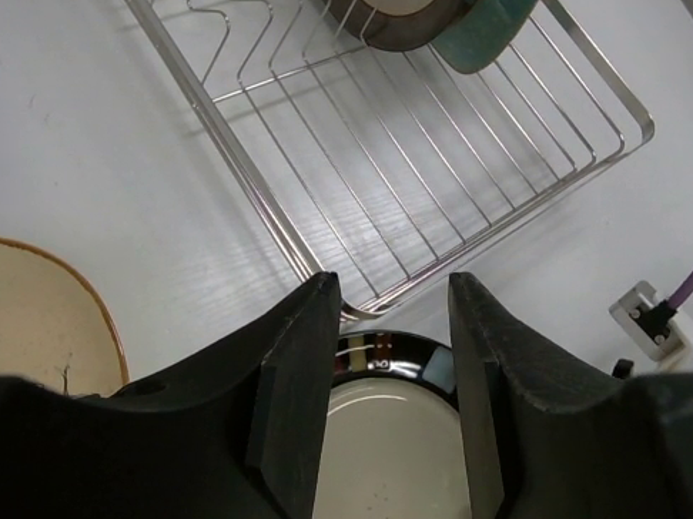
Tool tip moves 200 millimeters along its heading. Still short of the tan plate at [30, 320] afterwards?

Nope.

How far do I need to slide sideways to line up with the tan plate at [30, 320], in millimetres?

Left by 230 millimeters.

